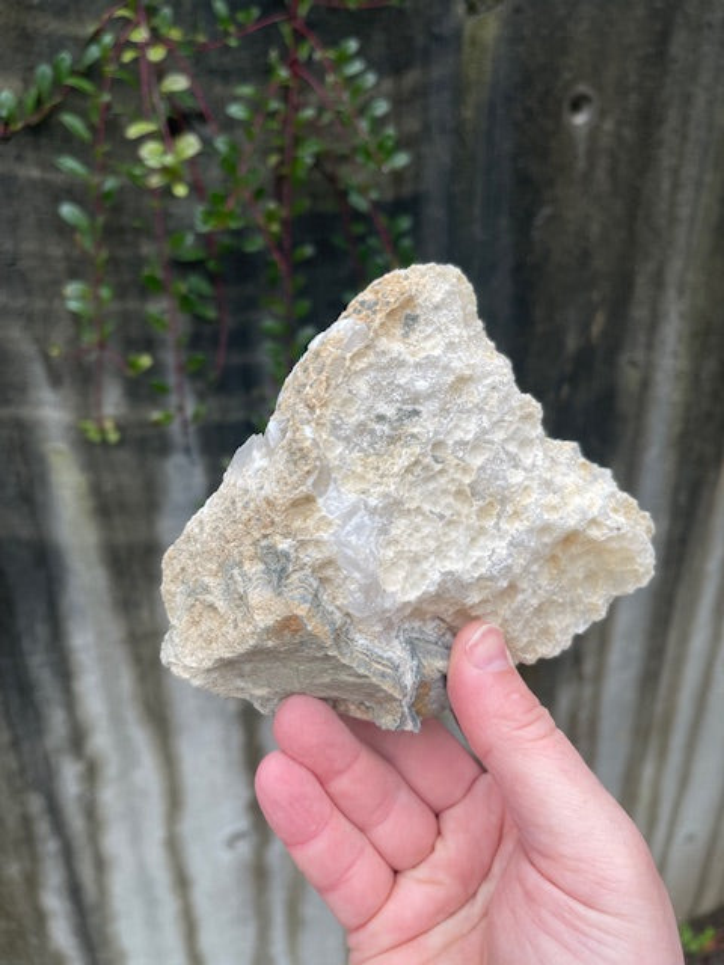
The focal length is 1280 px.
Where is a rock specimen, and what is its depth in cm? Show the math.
Position in the image: (397, 519)
Edge pixels: (171, 668), (537, 419)
Size in pixels = sqrt((537 - 171)^2 + (668 - 419)^2) = 443 px
Physical size ≈ 11.3 cm
Depth = focal length * physical size / size in pixels = 1280 * 11.3 / 443 = 32.7 cm
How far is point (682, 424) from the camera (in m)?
0.454
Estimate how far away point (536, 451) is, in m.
0.337
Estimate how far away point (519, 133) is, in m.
0.400
